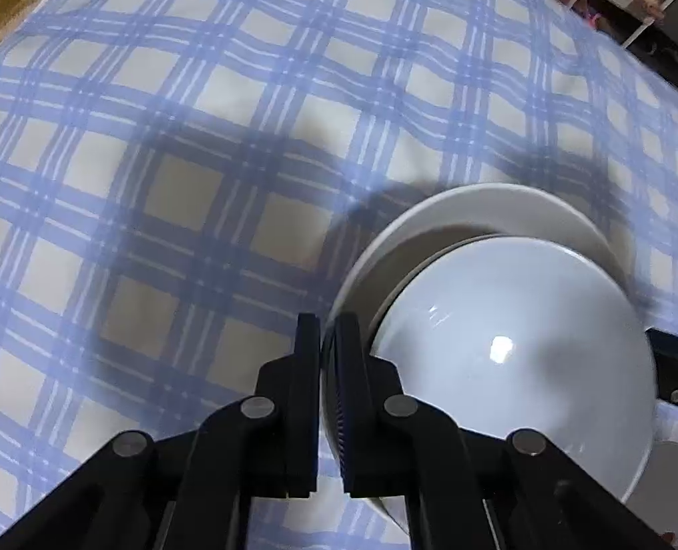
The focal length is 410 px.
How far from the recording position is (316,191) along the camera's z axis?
0.182 m

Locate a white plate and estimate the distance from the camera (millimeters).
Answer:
[474,208], 139 millimeters

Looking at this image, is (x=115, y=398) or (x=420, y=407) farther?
(x=115, y=398)

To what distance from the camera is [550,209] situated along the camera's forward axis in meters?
0.139

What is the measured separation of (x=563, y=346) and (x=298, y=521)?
13.1 cm

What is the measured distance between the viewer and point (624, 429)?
0.396 ft

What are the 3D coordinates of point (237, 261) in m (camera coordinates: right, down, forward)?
(-0.043, -0.005, 0.169)

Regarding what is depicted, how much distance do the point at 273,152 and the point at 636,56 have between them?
1351 millimetres

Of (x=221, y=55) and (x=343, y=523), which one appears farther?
(x=221, y=55)

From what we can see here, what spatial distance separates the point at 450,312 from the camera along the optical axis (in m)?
0.131

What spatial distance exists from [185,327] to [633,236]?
0.268 metres

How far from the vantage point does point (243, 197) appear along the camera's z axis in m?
0.175

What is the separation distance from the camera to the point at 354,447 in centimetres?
7.6

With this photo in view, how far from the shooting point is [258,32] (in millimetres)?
197

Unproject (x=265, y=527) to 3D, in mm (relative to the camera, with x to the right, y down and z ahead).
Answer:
(-31, 112, 155)

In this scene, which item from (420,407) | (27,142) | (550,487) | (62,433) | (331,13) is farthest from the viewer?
(331,13)

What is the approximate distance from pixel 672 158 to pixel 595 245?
0.230 meters

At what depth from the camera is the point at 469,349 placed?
14.0cm

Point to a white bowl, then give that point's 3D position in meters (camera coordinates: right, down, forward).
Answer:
[521,361], at (0.068, 0.034, 0.142)
